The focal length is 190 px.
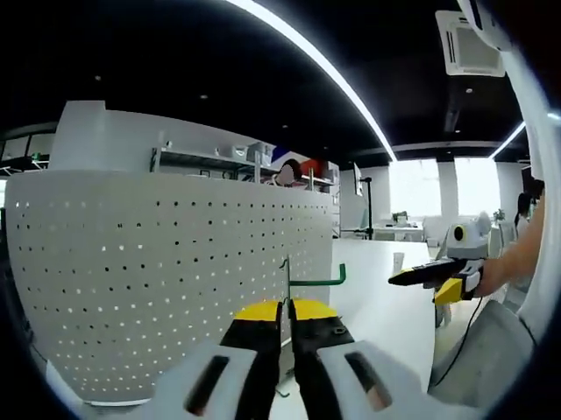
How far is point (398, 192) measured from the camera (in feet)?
15.09

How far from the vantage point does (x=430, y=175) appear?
3.99 meters

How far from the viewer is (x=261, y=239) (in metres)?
0.32

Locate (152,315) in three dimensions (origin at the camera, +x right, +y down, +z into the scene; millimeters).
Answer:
(-174, 135, 173)

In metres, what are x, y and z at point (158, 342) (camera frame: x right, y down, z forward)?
(-0.178, 0.184, 0.170)

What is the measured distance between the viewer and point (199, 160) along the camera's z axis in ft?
7.59

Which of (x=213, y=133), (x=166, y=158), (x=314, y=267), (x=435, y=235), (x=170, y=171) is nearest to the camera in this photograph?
(x=314, y=267)

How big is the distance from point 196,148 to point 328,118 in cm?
241.6

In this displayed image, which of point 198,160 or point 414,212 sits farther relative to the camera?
point 414,212

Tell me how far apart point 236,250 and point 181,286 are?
105mm

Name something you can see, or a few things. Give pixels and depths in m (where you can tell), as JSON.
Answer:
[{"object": "cup", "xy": [399, 260], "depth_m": 0.863}, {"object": "white perforated mounting plate", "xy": [150, 280], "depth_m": 0.180}, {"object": "green hook", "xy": [319, 283]}, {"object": "person", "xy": [285, 173]}]

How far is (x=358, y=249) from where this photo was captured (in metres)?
1.46

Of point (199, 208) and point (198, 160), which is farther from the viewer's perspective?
point (198, 160)

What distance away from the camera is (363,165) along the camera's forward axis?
5098mm

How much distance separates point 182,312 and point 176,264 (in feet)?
0.24

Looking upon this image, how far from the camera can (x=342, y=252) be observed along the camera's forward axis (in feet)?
4.56

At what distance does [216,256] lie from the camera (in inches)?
10.13

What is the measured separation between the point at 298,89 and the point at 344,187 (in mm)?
3497
